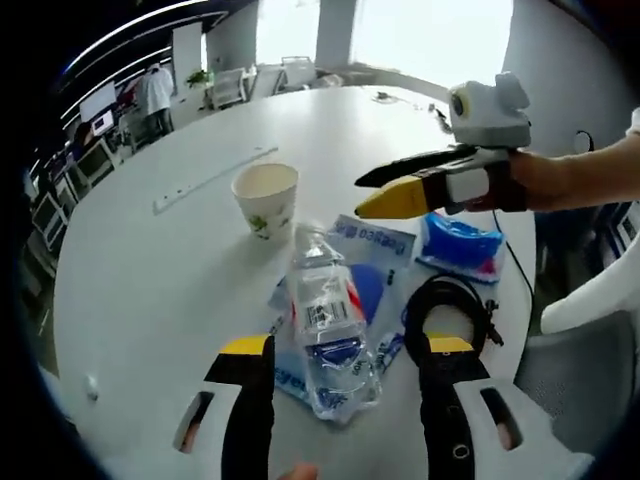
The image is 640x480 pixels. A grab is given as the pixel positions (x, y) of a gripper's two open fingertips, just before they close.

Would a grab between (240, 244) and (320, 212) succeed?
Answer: No

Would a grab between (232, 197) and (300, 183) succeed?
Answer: Yes

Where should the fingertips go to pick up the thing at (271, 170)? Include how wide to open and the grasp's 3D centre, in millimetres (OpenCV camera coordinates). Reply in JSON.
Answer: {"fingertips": [[231, 209], [305, 192]], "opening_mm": 90, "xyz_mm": [-83, -54, 230]}

